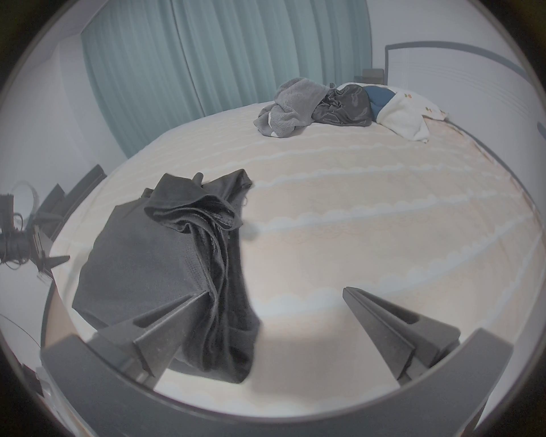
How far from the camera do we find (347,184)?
0.17m

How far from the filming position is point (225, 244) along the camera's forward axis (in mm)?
125

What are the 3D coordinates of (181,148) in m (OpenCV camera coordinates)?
(-0.314, -0.239, 0.428)

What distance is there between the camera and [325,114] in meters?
0.34

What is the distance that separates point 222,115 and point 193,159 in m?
0.69

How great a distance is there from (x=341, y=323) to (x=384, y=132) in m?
0.41

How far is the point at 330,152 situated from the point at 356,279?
0.21 m

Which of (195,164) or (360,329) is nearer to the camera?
(360,329)

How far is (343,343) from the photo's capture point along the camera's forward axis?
0.235 feet

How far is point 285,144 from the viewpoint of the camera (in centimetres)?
27.5

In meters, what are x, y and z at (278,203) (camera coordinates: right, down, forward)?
(0.006, -0.018, 0.168)

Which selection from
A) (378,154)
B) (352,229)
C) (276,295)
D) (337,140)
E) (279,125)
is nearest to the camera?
(276,295)

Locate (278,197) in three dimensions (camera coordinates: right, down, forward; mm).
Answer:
(7, -25, 174)

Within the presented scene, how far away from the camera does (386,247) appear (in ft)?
0.36

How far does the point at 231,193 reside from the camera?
17.3 centimetres

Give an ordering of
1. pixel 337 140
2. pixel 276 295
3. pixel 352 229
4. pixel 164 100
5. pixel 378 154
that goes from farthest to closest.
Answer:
pixel 164 100 > pixel 337 140 > pixel 378 154 > pixel 352 229 > pixel 276 295

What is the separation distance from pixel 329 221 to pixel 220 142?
0.36 metres

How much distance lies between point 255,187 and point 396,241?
172mm

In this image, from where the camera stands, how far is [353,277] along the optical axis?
10.0 cm

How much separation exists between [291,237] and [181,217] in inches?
4.12

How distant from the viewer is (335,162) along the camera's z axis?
0.21m

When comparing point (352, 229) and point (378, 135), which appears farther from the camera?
point (378, 135)

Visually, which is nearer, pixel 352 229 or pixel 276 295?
pixel 276 295
